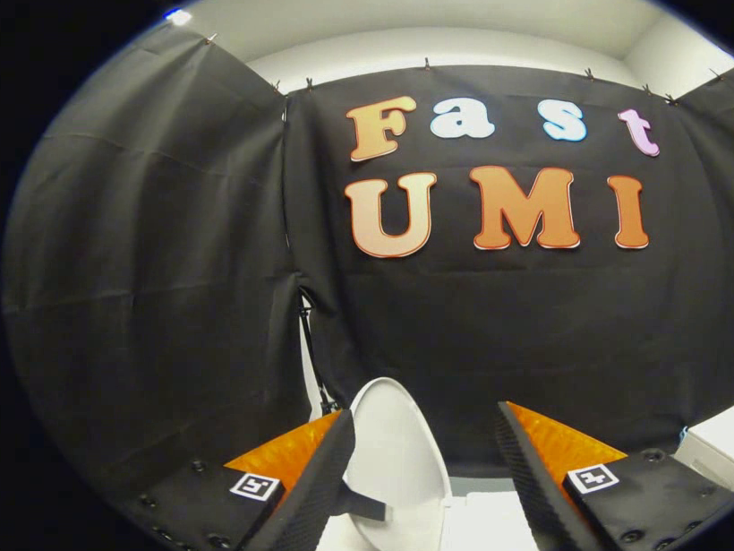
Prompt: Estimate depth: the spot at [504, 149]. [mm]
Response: 949 mm.

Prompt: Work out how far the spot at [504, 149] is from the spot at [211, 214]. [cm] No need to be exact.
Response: 109 cm.

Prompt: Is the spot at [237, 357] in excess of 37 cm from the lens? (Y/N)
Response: Y.

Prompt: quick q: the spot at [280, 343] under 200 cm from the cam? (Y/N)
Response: Y.

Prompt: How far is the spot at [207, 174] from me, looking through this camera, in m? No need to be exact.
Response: 0.84 m.

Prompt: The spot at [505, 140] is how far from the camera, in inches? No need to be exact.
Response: 37 in.

